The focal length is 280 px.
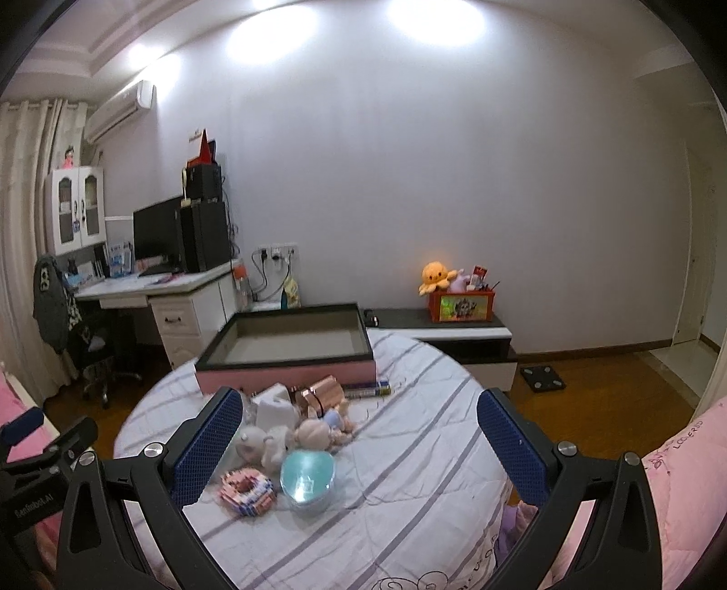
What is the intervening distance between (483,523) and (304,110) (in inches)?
69.29

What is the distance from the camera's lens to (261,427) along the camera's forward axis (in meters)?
0.309

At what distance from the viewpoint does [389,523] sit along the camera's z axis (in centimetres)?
20.1

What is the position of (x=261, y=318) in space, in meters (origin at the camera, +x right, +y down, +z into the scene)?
(-0.215, 0.015, 0.598)

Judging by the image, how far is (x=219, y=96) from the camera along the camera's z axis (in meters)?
1.232

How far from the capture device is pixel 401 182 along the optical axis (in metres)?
1.369

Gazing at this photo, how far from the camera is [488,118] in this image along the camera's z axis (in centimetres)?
117.3

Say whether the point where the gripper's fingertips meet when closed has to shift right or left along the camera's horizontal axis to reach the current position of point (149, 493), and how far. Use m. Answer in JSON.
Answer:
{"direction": "left", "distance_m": 0.052}

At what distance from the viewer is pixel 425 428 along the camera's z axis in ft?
1.053

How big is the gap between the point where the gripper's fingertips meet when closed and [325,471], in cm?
15.9

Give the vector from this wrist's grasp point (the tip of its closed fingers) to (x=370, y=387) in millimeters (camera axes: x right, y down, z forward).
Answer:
(17, 74, 268)

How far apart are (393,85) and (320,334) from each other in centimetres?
144.9

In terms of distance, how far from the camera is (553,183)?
1246 mm

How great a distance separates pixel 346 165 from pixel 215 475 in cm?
148.1

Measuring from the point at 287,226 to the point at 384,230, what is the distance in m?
0.544

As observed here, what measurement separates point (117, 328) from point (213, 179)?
1198 mm

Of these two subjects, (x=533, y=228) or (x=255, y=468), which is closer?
(x=255, y=468)

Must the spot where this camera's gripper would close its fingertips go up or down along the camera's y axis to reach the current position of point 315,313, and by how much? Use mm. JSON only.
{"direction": "up", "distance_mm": 32}

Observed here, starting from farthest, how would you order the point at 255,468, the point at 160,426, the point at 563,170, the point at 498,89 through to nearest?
the point at 563,170 → the point at 498,89 → the point at 160,426 → the point at 255,468

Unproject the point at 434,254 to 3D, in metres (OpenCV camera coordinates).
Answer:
(0.420, -0.312, 1.484)

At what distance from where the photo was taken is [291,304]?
1.480 meters

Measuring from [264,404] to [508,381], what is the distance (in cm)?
132.5

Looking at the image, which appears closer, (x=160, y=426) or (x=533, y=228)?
(x=160, y=426)

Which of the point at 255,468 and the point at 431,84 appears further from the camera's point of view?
the point at 431,84

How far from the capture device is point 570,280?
142.9 cm

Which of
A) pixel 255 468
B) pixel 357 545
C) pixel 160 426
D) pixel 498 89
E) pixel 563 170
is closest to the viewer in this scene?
pixel 357 545

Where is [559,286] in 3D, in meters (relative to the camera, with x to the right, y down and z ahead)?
(1.281, -0.162, 1.451)
